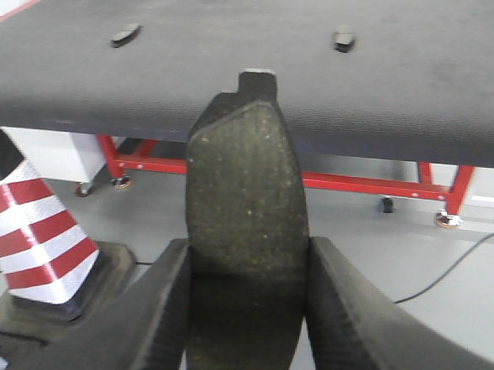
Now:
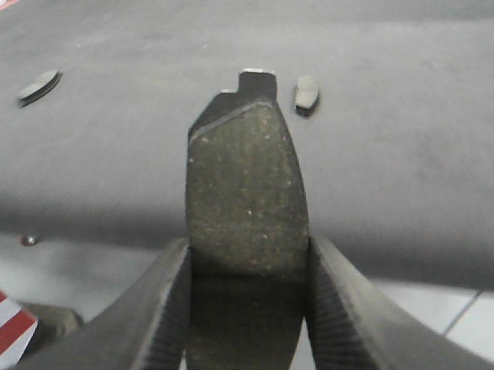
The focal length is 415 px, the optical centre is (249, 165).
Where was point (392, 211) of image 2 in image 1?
[412, 106]
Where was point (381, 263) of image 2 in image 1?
[403, 141]
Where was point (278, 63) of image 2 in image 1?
[319, 17]
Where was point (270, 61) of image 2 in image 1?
[312, 16]
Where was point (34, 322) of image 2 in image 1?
[96, 250]
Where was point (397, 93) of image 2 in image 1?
[417, 36]
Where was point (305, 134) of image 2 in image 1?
[343, 63]
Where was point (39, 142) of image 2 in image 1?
[136, 69]
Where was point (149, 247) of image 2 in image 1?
hidden
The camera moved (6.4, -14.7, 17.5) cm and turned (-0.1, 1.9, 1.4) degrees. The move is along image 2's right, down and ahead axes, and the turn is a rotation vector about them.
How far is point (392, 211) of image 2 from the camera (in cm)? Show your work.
Same point in image 1: (412, 106)
Lens distortion: small
Corrected for the turn = (412, 106) rotated by (0.1, -1.9, -1.4) degrees = (395, 102)
Parallax in y = 102 - 211 = -109 px
Pixels from centre = 102 - 165 = -63 px
Depth = (focal length * move down - pixels from centre * move ahead) / parallax = (415 * (-14.7) - (-63) * 17.5) / (-109) = (-6100.5 - (-1102.5)) / (-109) = -4998 / (-109) = 45.9 cm
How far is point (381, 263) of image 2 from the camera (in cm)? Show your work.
Same point in image 1: (403, 141)
Lens distortion: small
Corrected for the turn = (403, 141) rotated by (0.1, -1.9, -1.4) degrees = (387, 137)
Parallax in y = 137 - 263 = -126 px
Pixels from centre = 137 - 165 = -28 px
Depth = (focal length * move down - pixels from centre * move ahead) / parallax = (415 * (-14.7) - (-28) * 17.5) / (-126) = (-6100.5 - (-490)) / (-126) = -5610.5 / (-126) = 44.5 cm
